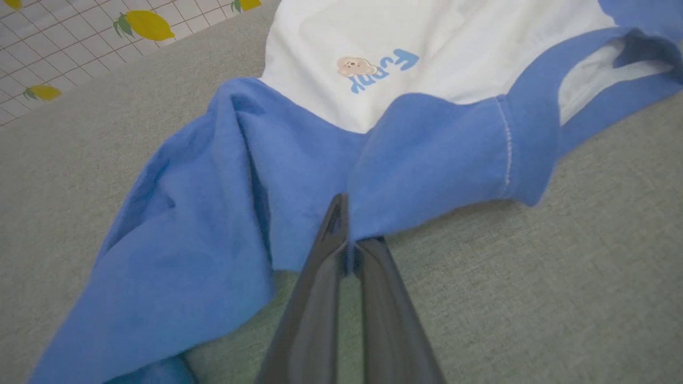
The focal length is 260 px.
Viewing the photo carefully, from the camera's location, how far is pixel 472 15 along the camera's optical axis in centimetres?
16.7

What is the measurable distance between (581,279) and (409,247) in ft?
0.249

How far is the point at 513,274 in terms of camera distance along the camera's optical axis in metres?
0.114

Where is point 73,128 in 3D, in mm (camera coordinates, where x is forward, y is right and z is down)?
(216, -232, -48)

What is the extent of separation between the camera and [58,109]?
9.51 inches

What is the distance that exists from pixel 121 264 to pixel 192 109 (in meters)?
0.123

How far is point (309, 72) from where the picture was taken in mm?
176

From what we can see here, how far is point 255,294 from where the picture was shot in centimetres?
11.0

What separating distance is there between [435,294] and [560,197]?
80 mm

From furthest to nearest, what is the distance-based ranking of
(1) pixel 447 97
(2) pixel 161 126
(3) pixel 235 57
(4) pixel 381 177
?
(3) pixel 235 57, (2) pixel 161 126, (1) pixel 447 97, (4) pixel 381 177

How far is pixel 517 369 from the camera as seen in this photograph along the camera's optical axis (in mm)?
101

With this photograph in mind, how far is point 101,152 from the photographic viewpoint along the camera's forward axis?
0.190 m

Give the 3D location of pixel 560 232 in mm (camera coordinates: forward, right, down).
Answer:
(119, 103, 23)

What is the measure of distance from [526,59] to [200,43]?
274 millimetres

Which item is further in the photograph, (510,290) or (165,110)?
(165,110)

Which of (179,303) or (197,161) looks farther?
(197,161)

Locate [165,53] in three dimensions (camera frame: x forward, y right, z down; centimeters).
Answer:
(25.3, -17.4, -13.0)

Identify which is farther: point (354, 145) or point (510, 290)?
point (354, 145)

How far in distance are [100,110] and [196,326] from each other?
0.228 m

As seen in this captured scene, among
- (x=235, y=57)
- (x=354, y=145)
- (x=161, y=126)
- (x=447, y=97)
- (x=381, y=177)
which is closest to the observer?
(x=381, y=177)

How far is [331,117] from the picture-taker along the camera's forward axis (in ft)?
0.528

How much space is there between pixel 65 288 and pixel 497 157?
236 millimetres

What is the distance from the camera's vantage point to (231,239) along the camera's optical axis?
4.71 inches
